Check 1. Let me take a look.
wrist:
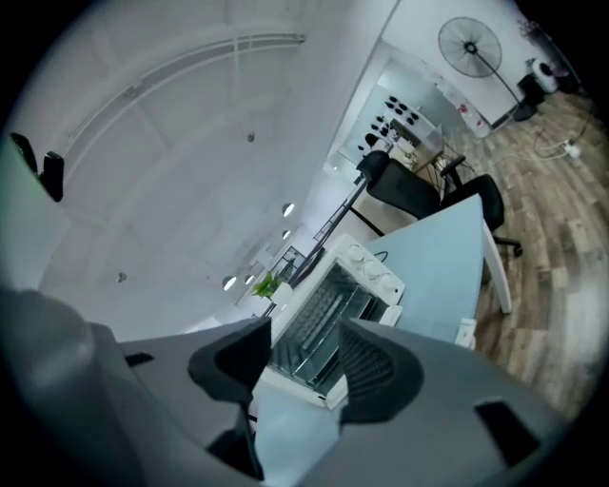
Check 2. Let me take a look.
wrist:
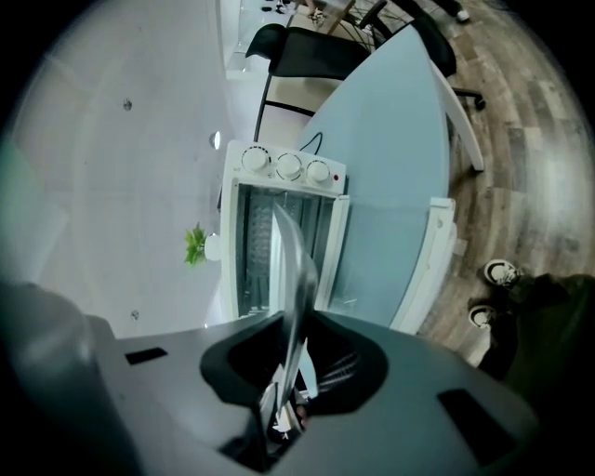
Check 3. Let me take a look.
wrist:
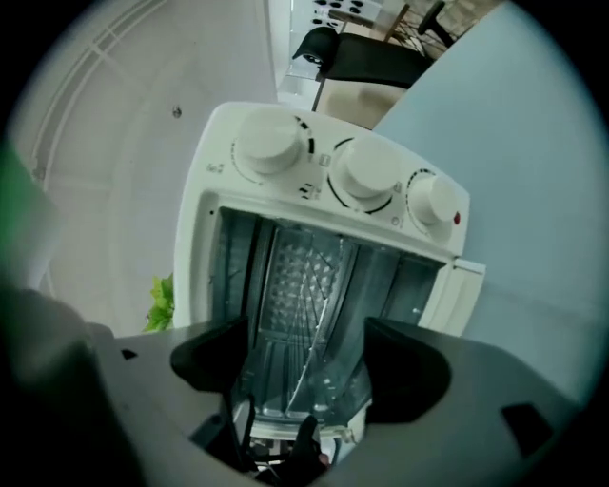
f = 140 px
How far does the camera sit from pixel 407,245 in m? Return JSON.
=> {"result_m": 0.10}
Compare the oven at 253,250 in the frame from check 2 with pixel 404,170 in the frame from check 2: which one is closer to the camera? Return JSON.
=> {"result": "pixel 404,170 in the frame from check 2"}
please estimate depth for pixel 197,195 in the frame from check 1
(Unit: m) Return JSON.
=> {"result_m": 2.39}
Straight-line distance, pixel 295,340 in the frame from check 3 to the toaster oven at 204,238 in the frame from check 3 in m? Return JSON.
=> {"result_m": 0.39}
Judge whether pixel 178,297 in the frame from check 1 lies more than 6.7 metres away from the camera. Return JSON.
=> {"result": false}
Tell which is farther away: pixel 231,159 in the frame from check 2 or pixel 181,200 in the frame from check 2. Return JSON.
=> {"result": "pixel 181,200 in the frame from check 2"}
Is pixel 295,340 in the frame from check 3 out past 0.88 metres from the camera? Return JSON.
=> {"result": false}
